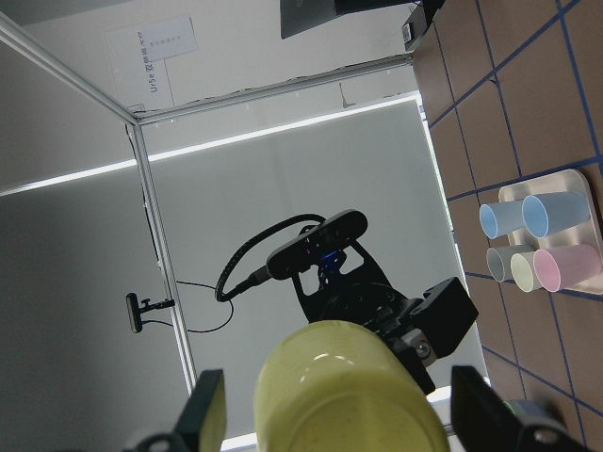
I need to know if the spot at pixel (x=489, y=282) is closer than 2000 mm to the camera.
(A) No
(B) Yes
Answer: B
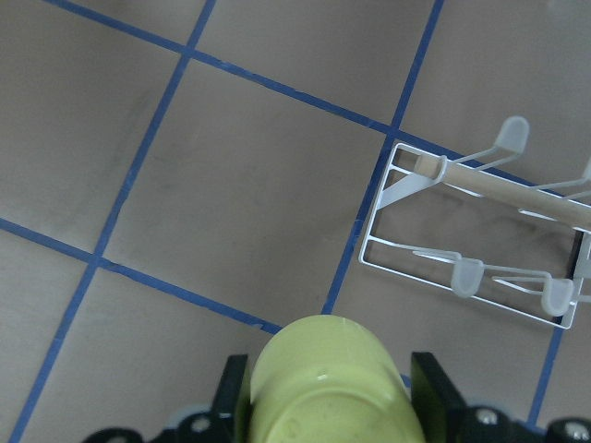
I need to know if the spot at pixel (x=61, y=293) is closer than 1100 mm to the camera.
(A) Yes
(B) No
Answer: A
